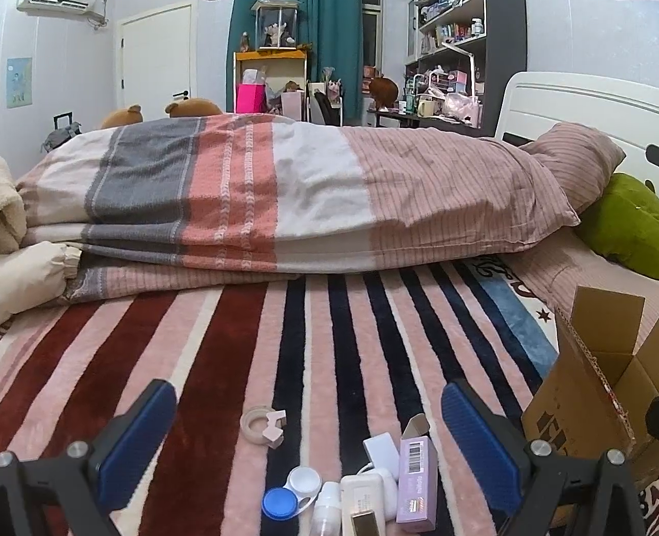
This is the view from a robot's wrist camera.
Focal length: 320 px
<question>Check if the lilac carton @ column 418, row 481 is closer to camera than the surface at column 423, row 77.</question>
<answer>Yep.</answer>
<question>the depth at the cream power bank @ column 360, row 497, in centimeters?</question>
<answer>19.8 cm.</answer>
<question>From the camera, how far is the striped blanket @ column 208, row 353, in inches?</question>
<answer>14.4 in.</answer>
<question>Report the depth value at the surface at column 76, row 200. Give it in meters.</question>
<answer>0.417 m.</answer>
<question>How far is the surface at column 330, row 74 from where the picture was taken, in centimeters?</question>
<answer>234.8 cm.</answer>
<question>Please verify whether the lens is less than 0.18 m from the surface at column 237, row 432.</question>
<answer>Nope.</answer>
